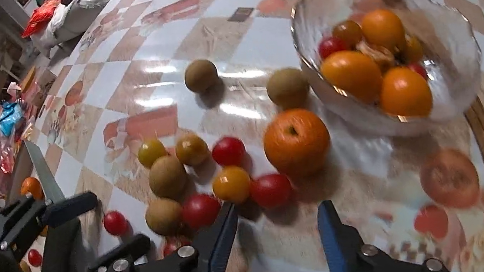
**Question:** How wide do my fingers need to spread to hold the large orange near <297, 138>?
**Answer:** 35 mm

**Question:** Estimate how far the darker red tomato near <270, 191> lies from the large orange near <297, 138> in the physical scene.
**Answer:** 32 mm

**Question:** Does the darker red tomato near <270, 191> fit in 10 mm of space side to side? (yes/no)
**Answer:** no

